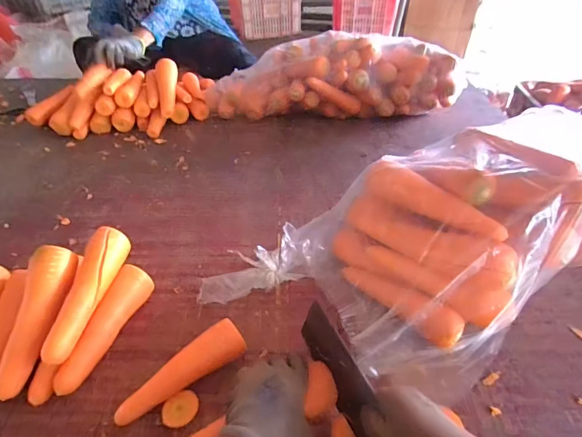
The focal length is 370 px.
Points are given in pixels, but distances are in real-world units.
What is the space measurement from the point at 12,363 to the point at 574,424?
2.278 ft

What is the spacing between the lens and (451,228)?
491 mm

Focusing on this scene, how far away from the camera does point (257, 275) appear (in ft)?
1.920

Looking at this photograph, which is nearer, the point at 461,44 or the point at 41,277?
the point at 41,277

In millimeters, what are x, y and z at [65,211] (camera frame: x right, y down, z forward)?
(-451, -13, 734)

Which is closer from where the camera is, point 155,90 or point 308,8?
point 155,90

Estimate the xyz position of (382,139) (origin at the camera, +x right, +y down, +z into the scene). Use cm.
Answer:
(23.4, -20.0, 93.2)

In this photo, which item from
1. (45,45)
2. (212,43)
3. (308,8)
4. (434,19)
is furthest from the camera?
(308,8)

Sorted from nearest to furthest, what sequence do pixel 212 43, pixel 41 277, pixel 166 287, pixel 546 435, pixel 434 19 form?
pixel 546 435 < pixel 41 277 < pixel 166 287 < pixel 212 43 < pixel 434 19

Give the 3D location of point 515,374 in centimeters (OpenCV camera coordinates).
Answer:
(29.9, 20.7, 48.7)

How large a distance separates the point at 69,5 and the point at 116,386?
2569 millimetres

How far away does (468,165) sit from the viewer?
525mm

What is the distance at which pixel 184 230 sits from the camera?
2.280 feet

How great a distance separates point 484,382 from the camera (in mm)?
483

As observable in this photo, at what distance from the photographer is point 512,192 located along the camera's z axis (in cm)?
48.4

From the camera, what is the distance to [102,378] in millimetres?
484

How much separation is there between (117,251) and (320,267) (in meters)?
0.314

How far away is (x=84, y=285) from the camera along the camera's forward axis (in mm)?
504

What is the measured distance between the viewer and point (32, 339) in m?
0.478

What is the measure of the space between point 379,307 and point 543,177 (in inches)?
10.85

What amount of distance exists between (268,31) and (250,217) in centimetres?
155.2

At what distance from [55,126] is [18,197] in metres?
0.254

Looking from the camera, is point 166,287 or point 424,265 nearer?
point 424,265
